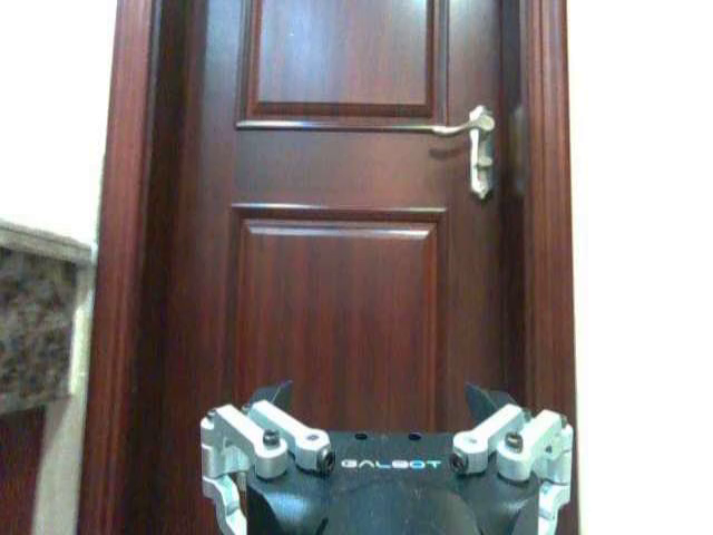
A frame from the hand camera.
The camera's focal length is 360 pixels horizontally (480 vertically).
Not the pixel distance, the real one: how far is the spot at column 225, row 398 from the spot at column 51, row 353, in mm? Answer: 278 mm
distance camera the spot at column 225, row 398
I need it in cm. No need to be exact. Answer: 70 cm
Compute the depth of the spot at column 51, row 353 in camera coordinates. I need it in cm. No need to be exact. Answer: 57 cm
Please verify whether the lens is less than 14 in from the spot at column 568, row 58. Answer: no
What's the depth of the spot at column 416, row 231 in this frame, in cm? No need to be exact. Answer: 72 cm
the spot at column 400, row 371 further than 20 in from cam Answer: yes
